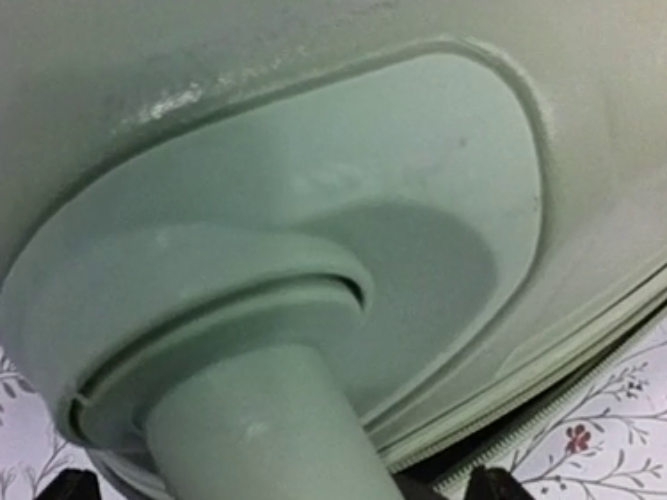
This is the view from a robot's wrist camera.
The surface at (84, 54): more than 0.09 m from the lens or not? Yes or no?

no

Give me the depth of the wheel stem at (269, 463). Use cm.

6.1 cm

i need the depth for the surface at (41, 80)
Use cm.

6.6 cm

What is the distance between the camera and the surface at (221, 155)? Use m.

0.065 m

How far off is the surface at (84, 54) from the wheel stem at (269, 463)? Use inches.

2.1 in

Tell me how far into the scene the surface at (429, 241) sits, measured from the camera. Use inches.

3.2 in

